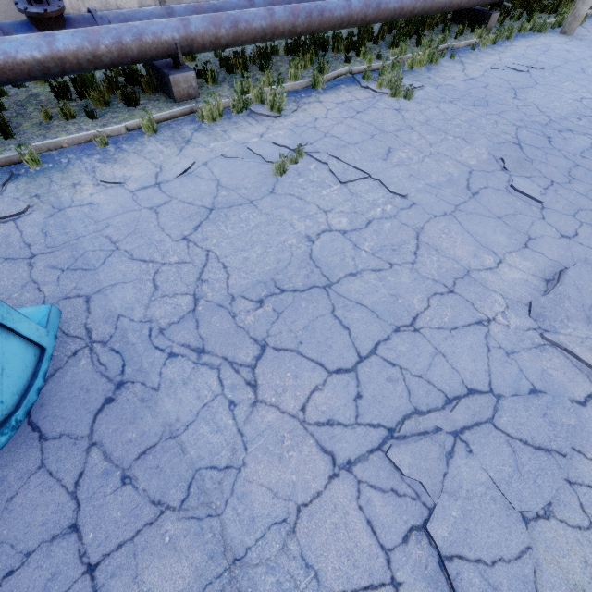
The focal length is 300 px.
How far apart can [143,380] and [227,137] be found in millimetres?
4801

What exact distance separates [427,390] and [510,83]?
9687mm

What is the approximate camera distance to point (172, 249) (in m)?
3.92

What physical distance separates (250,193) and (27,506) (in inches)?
168

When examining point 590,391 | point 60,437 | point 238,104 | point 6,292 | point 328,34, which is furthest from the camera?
point 328,34

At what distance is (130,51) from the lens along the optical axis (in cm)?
543

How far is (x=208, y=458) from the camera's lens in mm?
2520

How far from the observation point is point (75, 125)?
18.7 feet

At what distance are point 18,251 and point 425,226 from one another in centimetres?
553

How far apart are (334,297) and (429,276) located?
1.33 metres

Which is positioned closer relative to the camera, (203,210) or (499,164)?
(203,210)

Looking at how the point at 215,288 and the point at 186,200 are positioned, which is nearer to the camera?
the point at 215,288

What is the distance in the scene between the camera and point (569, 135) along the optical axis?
6445mm

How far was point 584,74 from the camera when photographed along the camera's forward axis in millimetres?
8898

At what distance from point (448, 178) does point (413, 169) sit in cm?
62

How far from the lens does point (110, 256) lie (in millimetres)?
3791

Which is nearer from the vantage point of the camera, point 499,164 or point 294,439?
point 294,439

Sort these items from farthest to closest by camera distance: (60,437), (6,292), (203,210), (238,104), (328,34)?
(328,34) → (238,104) → (203,210) → (6,292) → (60,437)

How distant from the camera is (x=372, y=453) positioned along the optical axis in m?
2.60

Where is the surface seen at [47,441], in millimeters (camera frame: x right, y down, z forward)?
(-2127, 1248, 2535)

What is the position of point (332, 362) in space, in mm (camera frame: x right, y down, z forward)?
(381, 690, 3088)

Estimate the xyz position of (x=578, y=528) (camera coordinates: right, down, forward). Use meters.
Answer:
(2.25, 1.85, 2.35)

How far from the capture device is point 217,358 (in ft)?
10.0
